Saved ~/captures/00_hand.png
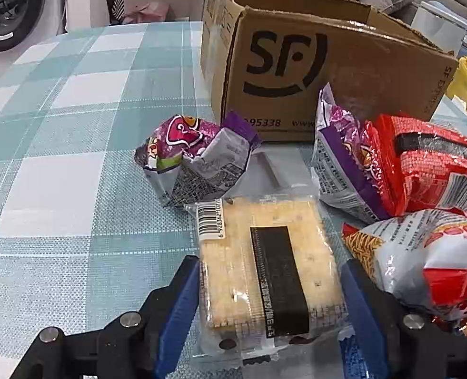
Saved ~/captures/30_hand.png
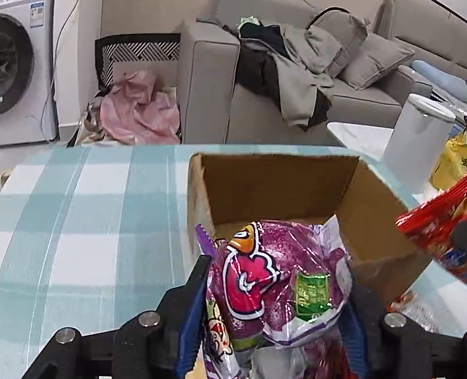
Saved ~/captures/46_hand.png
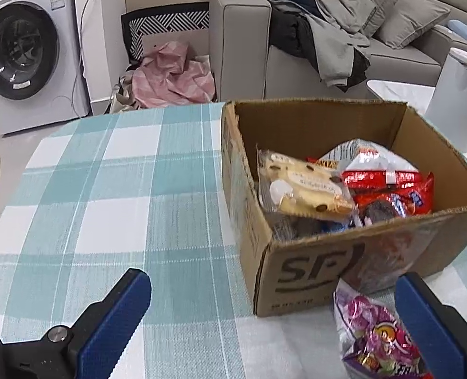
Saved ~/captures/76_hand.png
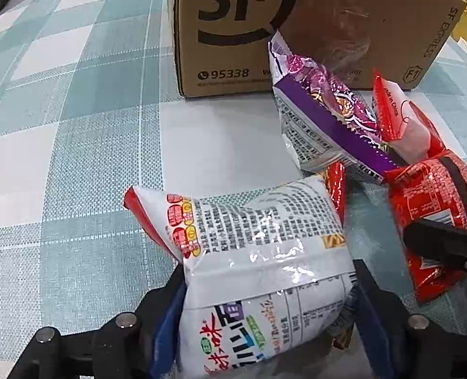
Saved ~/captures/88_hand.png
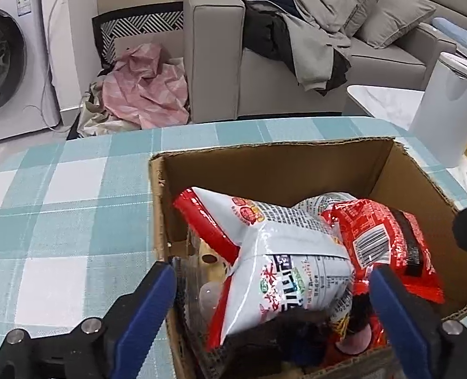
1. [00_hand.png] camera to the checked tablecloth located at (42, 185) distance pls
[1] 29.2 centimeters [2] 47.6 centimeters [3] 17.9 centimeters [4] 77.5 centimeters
3
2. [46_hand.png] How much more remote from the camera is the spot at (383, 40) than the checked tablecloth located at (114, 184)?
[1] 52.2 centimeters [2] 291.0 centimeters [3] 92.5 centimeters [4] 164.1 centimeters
3
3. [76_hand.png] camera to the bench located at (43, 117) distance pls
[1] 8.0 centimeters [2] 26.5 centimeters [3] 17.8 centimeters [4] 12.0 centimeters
3
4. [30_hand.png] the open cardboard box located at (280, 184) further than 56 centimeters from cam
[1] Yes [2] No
2
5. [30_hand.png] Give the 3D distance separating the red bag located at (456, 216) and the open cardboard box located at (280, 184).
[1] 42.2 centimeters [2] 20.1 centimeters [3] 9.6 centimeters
2
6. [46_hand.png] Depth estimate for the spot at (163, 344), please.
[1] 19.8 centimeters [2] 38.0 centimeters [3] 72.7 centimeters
1
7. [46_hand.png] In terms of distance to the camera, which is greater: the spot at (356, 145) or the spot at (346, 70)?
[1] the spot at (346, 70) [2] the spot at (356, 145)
1
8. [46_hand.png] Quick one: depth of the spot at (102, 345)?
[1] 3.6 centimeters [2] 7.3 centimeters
2
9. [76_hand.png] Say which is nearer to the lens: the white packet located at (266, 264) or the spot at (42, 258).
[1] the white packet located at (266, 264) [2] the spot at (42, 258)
1
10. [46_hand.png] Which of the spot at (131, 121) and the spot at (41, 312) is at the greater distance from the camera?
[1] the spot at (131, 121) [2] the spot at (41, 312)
1
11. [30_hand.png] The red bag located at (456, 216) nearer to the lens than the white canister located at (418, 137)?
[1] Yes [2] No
1
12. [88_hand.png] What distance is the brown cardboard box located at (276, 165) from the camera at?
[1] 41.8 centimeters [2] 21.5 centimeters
2
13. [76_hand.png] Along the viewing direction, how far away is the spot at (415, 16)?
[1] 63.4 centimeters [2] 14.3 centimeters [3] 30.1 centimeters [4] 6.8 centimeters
2
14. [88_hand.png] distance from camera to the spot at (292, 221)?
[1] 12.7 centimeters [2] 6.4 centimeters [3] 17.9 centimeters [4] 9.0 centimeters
1
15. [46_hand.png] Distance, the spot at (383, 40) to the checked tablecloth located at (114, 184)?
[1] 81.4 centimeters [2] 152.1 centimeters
2
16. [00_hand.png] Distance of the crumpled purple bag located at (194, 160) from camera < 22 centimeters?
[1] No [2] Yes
2
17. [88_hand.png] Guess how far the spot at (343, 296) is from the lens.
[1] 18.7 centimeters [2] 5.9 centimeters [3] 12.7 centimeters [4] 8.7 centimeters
3
